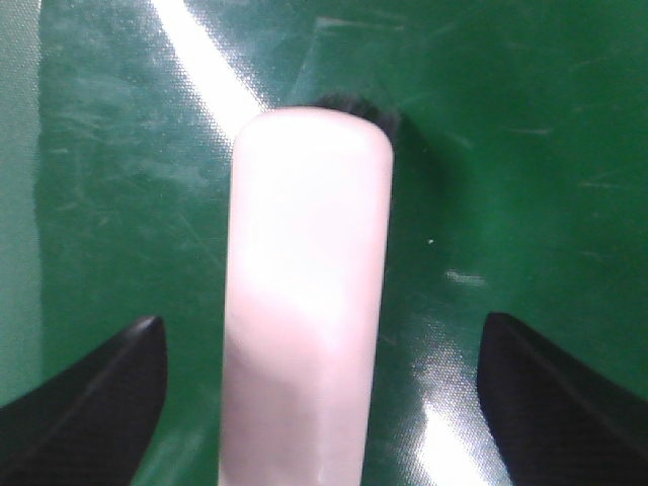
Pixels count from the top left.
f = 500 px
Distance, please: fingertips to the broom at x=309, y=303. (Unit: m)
About 0.013 m.
